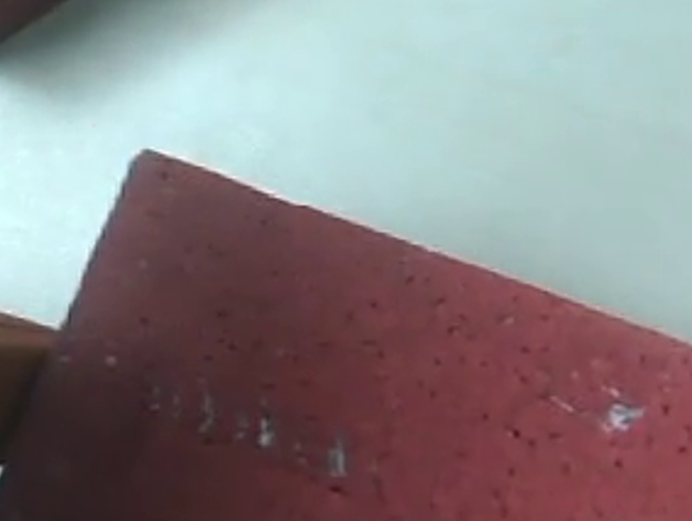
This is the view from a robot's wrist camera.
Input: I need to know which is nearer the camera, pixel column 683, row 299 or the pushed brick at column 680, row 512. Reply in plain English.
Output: Closer: the pushed brick at column 680, row 512
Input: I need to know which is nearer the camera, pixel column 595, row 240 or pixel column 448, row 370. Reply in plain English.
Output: Closer: pixel column 448, row 370
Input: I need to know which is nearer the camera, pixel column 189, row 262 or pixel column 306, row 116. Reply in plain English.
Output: Closer: pixel column 189, row 262
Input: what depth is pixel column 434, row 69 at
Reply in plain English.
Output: I'd estimate 29.2 centimeters.
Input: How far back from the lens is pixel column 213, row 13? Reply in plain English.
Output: Pixel column 213, row 13 sits about 31.6 centimeters away.
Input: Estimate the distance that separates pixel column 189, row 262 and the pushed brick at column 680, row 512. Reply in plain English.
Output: I get 10.2 centimeters.
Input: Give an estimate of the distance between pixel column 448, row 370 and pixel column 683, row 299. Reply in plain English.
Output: Close to 7.5 centimeters.
